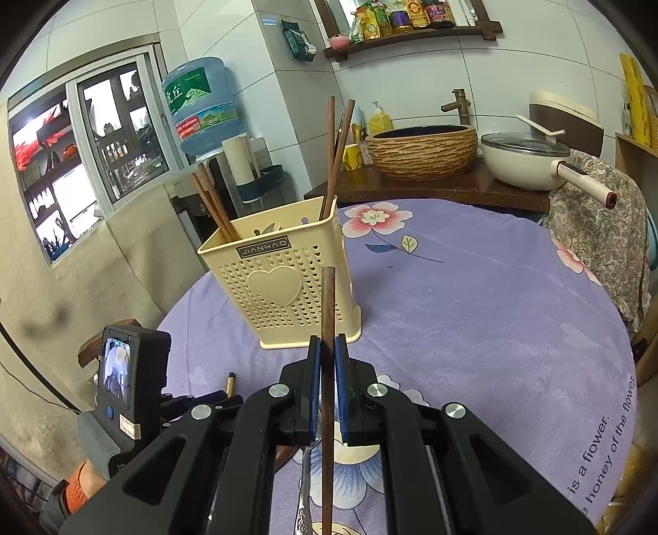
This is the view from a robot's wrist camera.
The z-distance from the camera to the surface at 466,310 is 10.6 in.
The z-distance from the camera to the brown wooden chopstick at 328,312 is 5.1 in.
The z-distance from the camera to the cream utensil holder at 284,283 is 9.6 in.
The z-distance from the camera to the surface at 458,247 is 14.6 in.
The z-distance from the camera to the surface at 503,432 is 5.7 in.
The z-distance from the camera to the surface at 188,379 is 11.6 in.
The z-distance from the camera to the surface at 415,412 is 2.5 in.
